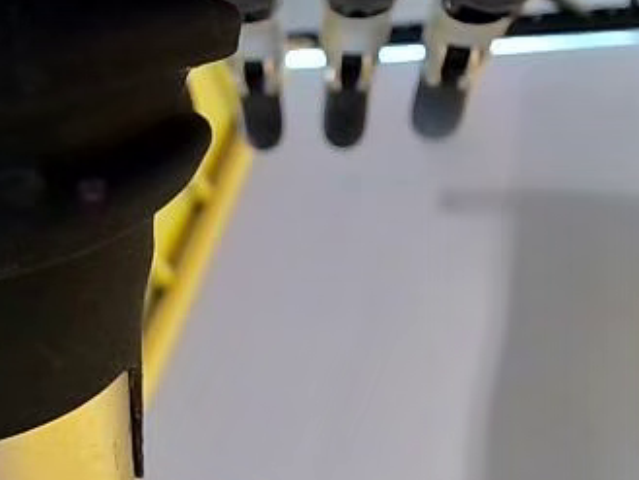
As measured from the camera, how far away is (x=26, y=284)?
0.062 meters

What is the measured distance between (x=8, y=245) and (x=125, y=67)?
0.82 inches

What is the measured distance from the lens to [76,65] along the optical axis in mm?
52

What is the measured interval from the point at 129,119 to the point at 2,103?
14 mm

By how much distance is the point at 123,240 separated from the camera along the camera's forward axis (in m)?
0.068

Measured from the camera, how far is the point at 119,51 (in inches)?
2.19

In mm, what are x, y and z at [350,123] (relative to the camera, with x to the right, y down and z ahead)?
(11, -40, 199)

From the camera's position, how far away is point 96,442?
0.270ft

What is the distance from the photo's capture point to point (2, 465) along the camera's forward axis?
0.246ft

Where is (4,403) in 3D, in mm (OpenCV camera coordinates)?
(-38, 20, 70)

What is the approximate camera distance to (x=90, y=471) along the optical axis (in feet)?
0.276

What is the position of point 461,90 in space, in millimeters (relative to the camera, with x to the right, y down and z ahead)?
(44, -47, 185)

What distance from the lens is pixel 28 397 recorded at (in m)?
0.071

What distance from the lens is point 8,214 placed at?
54 millimetres
